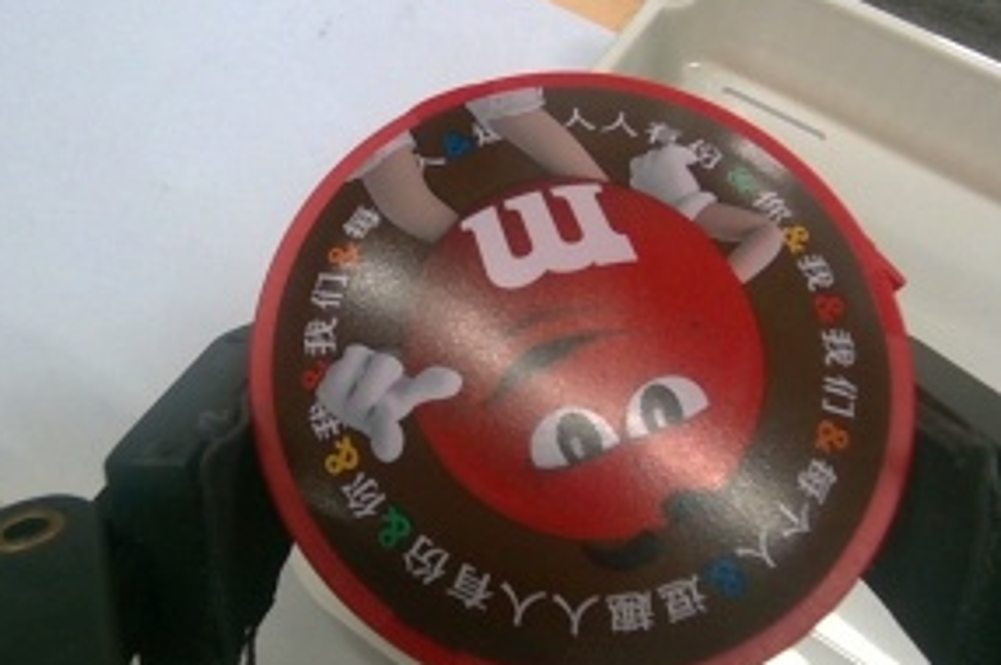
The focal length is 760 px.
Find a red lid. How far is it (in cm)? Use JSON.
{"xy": [582, 365], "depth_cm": 7.6}
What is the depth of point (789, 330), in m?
0.077
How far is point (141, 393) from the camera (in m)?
0.213
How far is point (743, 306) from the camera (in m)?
0.078
